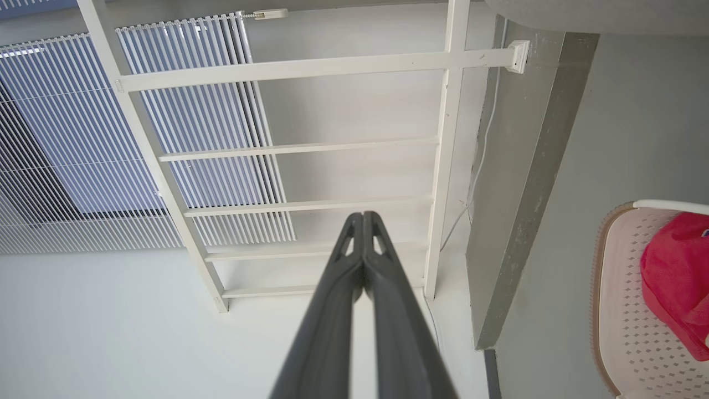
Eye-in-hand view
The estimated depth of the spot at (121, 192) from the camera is 110.4 centimetres.
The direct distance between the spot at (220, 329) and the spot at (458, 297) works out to 99.3 centimetres.
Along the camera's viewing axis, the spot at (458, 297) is 109.4 centimetres out.
